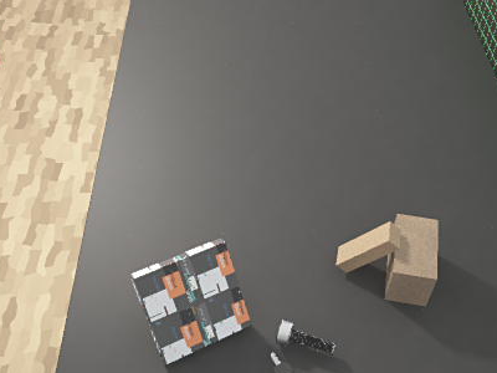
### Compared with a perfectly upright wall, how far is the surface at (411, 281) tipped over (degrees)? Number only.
1

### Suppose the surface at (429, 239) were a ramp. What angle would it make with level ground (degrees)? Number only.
0

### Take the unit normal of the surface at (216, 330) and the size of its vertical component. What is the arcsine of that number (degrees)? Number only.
36

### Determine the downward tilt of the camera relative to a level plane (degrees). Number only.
48

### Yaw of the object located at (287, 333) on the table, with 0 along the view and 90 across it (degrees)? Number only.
68

